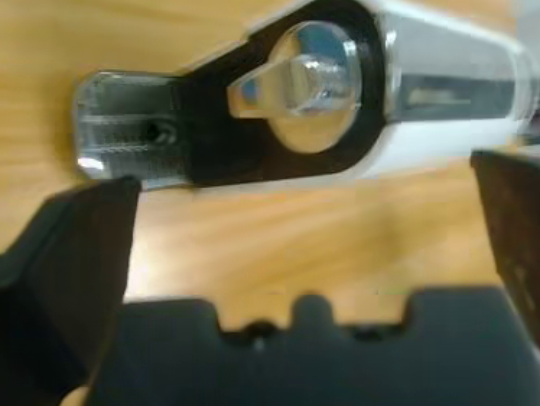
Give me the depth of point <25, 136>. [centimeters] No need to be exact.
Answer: Maybe 29 centimeters.
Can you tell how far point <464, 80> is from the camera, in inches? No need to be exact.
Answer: It's 9 inches away.
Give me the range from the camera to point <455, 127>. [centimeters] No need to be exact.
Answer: Its depth is about 23 centimeters.
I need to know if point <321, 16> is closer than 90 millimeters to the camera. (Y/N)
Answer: N.
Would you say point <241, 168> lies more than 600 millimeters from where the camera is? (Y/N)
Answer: N.
